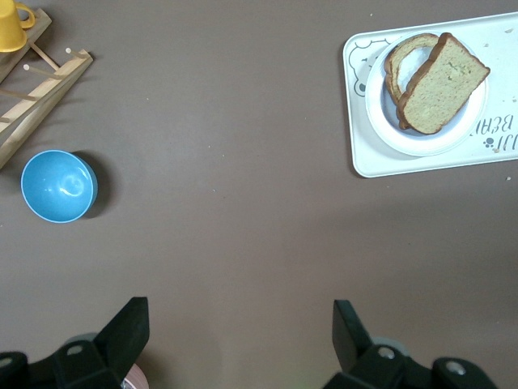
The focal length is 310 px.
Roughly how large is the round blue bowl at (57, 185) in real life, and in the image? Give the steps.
Physical span ≈ 13.8 cm
Opposite edges: (30, 158), (85, 213)
Apparent span = √((85 - 30)² + (213 - 158)²) = 78 px
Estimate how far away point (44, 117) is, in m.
0.61
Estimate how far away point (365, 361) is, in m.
0.10
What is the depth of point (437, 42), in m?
0.52
